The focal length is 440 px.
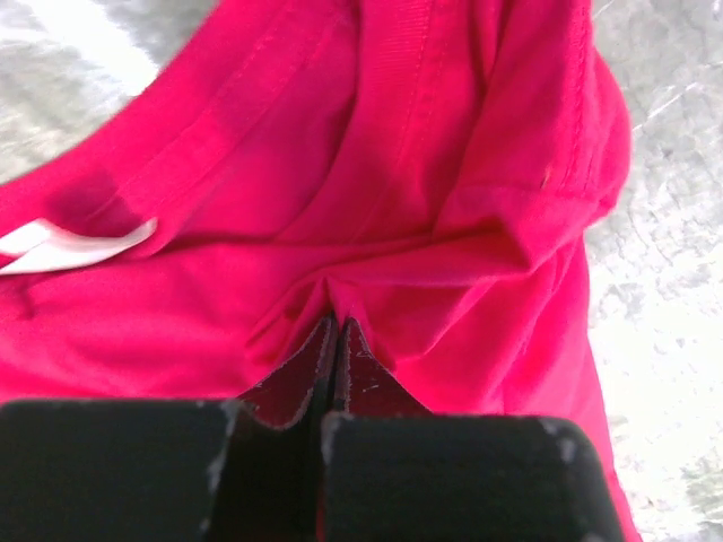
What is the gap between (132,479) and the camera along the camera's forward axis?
1.20 inches

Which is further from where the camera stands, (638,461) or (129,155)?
(638,461)

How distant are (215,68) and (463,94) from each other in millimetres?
68

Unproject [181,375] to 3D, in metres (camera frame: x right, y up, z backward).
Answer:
(-0.062, -0.035, -0.152)

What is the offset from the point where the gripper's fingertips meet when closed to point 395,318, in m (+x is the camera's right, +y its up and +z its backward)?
(0.018, 0.002, -0.004)

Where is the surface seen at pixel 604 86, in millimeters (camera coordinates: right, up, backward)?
(67, 51, -119)

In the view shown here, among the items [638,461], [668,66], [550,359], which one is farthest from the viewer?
[638,461]

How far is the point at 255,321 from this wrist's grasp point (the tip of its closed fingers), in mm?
30

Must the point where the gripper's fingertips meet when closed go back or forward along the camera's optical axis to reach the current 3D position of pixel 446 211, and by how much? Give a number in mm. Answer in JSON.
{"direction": "back", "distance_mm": 19}

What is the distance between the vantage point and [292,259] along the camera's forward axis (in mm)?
143

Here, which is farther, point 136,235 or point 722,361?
point 722,361

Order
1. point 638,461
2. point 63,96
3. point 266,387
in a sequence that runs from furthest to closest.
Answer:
point 638,461 > point 63,96 > point 266,387

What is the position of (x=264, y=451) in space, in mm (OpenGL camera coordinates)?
(-10, -18, -45)

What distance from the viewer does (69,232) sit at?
124 mm

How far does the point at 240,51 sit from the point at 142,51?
0.078ft

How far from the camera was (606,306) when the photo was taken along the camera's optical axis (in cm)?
19.8

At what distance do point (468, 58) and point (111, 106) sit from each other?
9.7 centimetres

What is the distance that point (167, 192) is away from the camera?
0.409 feet

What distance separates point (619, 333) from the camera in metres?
0.211

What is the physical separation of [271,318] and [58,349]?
64 mm

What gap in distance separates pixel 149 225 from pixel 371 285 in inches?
2.73

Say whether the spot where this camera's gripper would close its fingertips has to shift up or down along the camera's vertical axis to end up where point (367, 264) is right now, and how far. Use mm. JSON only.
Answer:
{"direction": "up", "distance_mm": 21}

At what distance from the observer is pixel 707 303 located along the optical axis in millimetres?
210

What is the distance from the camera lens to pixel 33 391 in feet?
0.458

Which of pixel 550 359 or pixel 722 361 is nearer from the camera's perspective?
pixel 550 359

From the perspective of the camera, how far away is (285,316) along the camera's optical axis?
152 mm

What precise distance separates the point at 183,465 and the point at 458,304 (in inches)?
4.81
